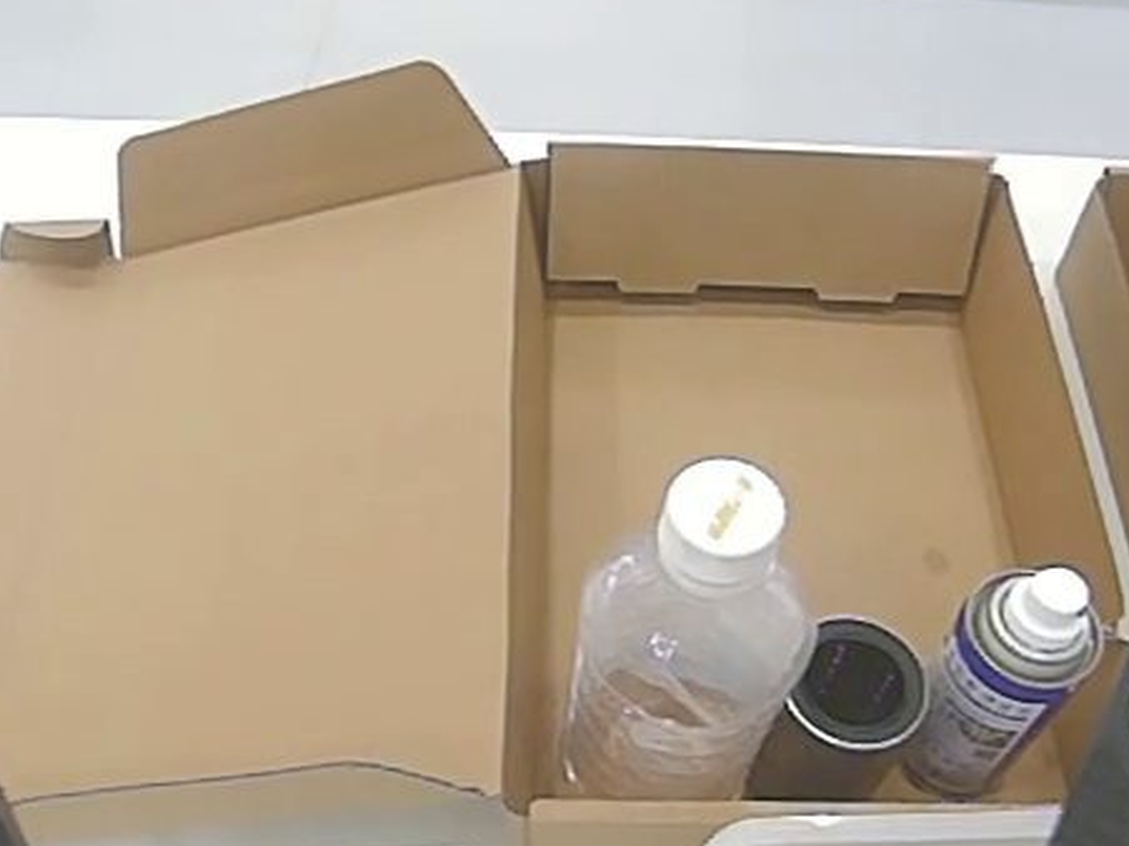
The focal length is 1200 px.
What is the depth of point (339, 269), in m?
0.54
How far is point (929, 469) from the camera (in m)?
0.53
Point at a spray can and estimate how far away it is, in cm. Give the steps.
Location: (1025, 639)
Opposite edges: (948, 639), (1050, 719)
Size in the image = sqrt((1050 - 948)^2 + (719 - 639)^2) = 130 px
True size: about 4.0 cm
Distance from the camera = focal length * true size / size in the image = 1200 * 4.0 / 130 = 36.9 cm
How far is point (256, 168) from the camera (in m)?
0.56
